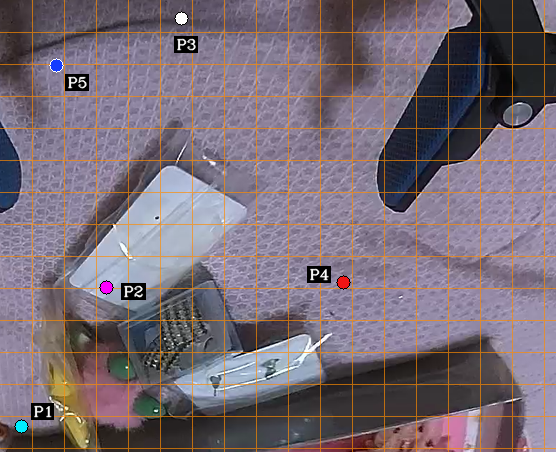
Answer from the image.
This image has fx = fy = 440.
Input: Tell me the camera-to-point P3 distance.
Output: 14.2 centimeters
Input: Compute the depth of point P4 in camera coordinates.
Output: 18.5 centimeters
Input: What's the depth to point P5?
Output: 14.2 centimeters
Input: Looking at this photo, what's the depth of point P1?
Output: 21.3 centimeters
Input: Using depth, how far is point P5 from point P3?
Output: 4.9 centimeters
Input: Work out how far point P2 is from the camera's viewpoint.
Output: 17.1 centimeters
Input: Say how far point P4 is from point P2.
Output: 9.9 centimeters
